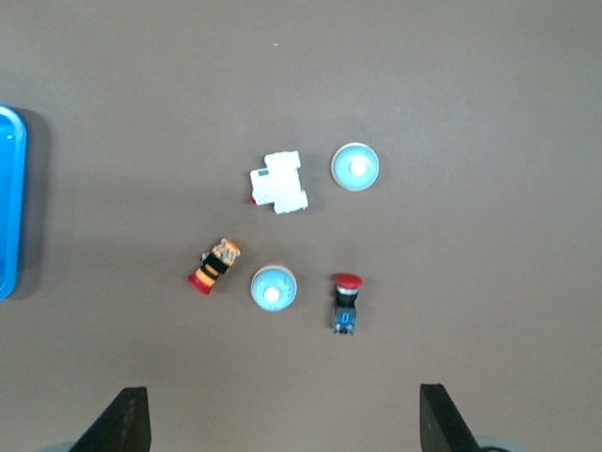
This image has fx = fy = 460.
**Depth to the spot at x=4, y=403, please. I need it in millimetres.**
684

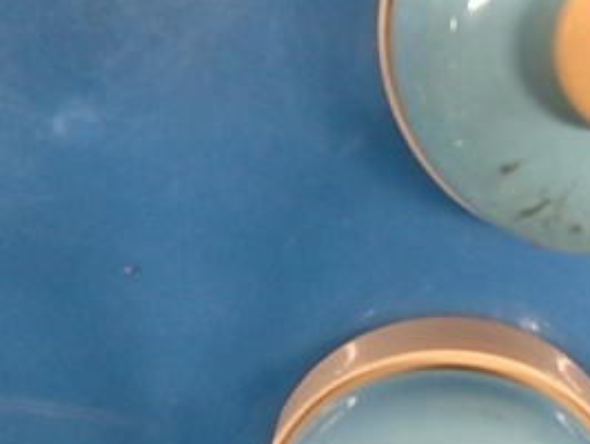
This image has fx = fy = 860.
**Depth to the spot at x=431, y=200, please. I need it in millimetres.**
139

